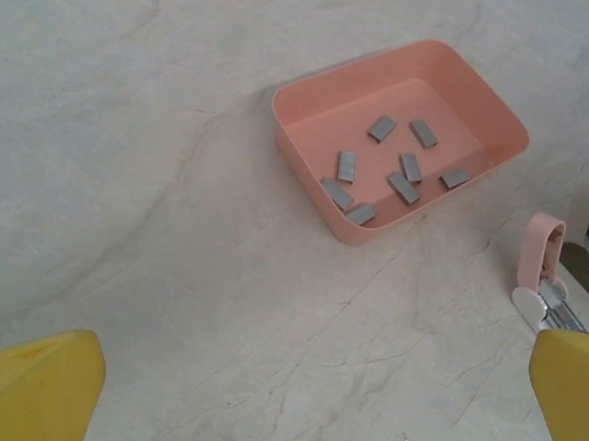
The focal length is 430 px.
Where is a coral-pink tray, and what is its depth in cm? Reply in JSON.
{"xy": [331, 114], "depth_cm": 37.2}
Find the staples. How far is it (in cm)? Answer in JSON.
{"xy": [411, 167], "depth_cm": 35.2}
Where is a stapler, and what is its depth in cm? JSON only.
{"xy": [552, 292], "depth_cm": 30.2}
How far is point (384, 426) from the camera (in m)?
0.262
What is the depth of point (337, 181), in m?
0.340
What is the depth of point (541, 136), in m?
0.405
